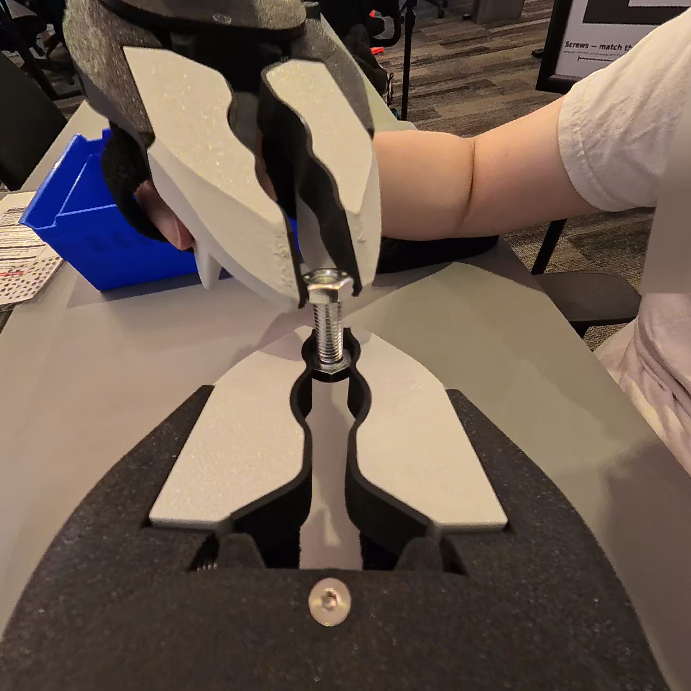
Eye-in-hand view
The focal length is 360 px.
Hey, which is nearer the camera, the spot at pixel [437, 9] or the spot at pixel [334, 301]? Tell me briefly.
Looks like the spot at pixel [334, 301].
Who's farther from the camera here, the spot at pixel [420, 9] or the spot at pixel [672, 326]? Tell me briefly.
The spot at pixel [420, 9] lies farther out.
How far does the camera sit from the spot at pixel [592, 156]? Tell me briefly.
Around 0.275 m.
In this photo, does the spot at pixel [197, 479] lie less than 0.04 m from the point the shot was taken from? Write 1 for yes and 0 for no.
0
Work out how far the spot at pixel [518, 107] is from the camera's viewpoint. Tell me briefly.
Estimated at 2.281 m.
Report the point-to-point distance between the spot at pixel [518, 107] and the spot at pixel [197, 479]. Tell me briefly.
That's roughly 2.892 m.
